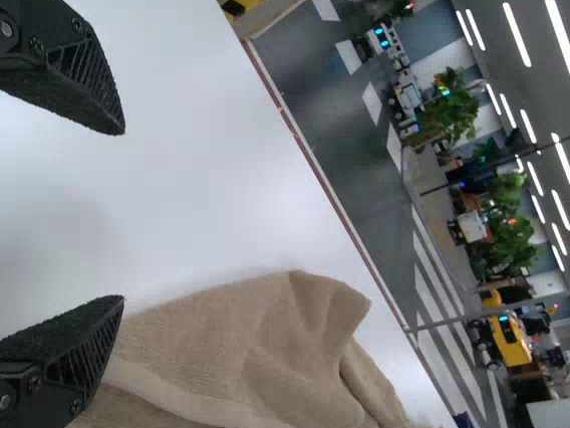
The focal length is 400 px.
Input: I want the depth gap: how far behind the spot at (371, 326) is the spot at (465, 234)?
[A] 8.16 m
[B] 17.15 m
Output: A
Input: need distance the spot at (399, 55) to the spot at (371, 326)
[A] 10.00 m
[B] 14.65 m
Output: B
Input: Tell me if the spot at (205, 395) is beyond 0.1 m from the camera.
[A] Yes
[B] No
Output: A
